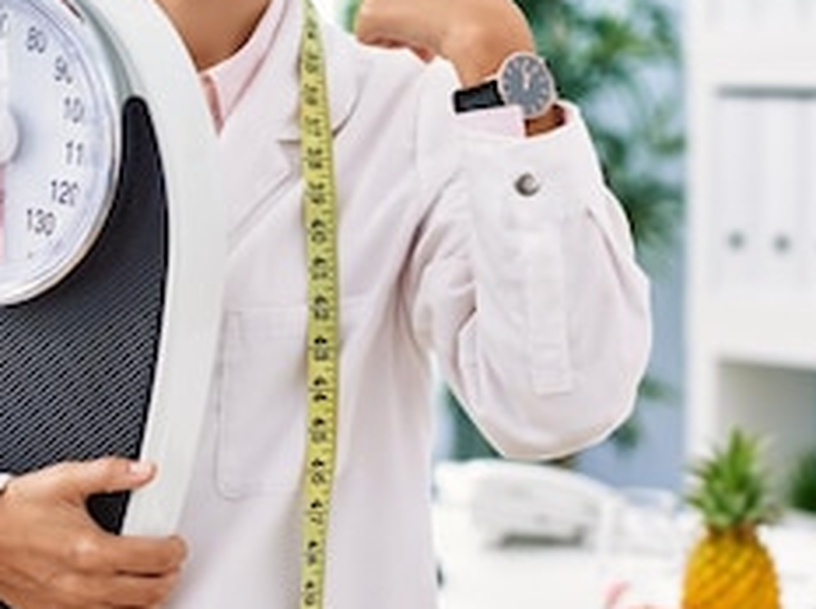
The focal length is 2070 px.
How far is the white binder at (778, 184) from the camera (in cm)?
355.3
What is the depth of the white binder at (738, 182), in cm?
360.0
